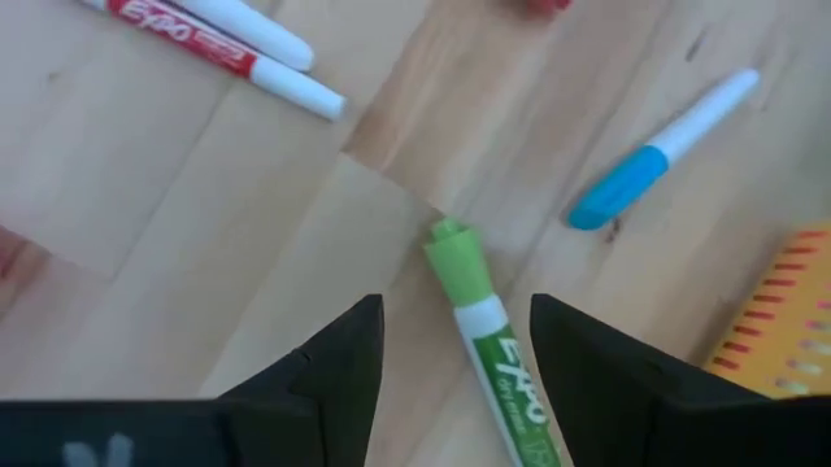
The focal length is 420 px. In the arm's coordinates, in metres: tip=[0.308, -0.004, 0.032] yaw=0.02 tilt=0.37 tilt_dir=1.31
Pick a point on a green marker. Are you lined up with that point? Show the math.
Green marker: pixel (483, 326)
Where the gripper would land: (437, 290)
Error right in the image ~ 0.015 m
Error up in the image ~ -0.011 m
Image right, in the arm's axes = (cos(yaw), sin(yaw)) = (cos(0.02), sin(0.02)) = (1.000, 0.020)
Image up, in the arm's axes = (-sin(yaw), cos(yaw)) = (-0.020, 1.000)
Move = error right * image right + error up * image up = 0.015 * (1.000, 0.020) + (-0.011) * (-0.020, 1.000) = (0.015, -0.011) m
Goal = tip + move = (0.308, -0.004) + (0.015, -0.011) = (0.323, -0.015) m
Length of the move = sqrt(0.015**2 + (-0.011)**2) = 0.019 m
Lined up (within 0.02 m)? 0.019 < 0.02, so yes
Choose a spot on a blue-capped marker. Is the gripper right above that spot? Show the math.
Blue-capped marker: pixel (656, 149)
Where the gripper would land: (437, 290)
Error right in the image ~ 0.079 m
Error up in the image ~ 0.048 m
Image right, in the arm's axes = (cos(yaw), sin(yaw)) = (cos(0.02), sin(0.02)) = (1.000, 0.020)
Image up, in the arm's axes = (-sin(yaw), cos(yaw)) = (-0.020, 1.000)
Move = error right * image right + error up * image up = 0.079 * (1.000, 0.020) + 0.048 * (-0.020, 1.000) = (0.078, 0.050) m
Goal = tip + move = (0.308, -0.004) + (0.078, 0.050) = (0.386, 0.046) m
Length of the move = sqrt(0.078**2 + 0.050**2) = 0.093 m
Lined up (within 0.02 m)? 0.093 >= 0.02, so no
